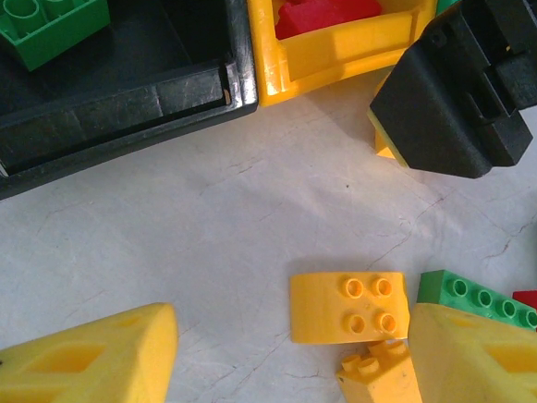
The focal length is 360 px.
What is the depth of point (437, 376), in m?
0.077
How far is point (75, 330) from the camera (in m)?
0.074
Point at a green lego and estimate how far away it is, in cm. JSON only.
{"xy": [445, 287], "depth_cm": 18.7}
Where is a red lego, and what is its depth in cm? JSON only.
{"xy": [354, 5], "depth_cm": 20.9}
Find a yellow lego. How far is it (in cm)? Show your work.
Location: (337, 306)
Edges: (291, 309), (407, 305)
Apparent size = √((407 - 291)² + (309 - 305)²) = 116 px
Physical size ≈ 5.7 cm
Distance from the camera = focal length × physical size / apparent size = 360 × 5.7 / 116 = 17.7 cm
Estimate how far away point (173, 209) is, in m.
0.175
